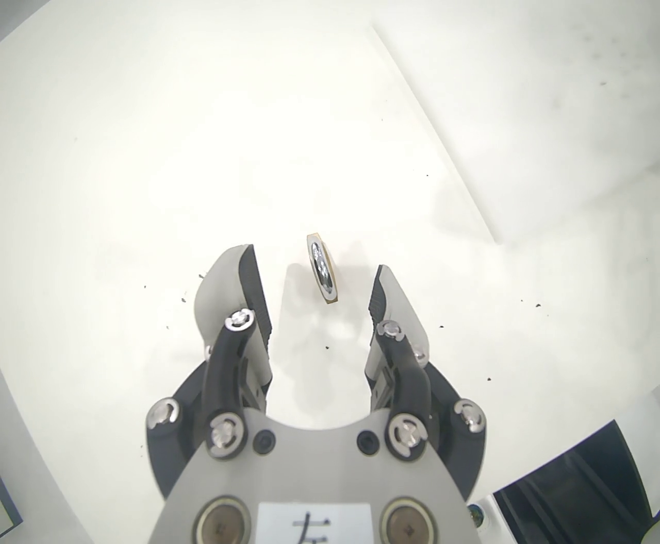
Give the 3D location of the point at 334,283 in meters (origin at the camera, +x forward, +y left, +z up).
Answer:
(0.157, -0.009, -0.007)

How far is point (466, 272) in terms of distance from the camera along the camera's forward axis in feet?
0.590

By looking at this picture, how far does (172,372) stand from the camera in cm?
19.5

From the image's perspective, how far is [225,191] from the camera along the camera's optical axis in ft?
0.619

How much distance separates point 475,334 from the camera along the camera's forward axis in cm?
18.1

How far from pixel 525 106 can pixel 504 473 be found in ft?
0.948

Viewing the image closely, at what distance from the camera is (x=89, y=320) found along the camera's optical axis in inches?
7.78

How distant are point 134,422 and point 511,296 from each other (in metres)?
0.320

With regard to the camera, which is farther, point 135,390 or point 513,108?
point 135,390

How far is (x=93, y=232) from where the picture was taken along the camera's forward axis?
195 mm

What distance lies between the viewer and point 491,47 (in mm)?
174

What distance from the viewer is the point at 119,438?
20.0 cm

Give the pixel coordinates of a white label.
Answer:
[313,523]

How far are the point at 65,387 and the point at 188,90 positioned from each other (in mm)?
276

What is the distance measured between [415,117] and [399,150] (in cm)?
2.8

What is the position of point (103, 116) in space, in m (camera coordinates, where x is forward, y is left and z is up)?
(0.192, 0.182, 0.131)
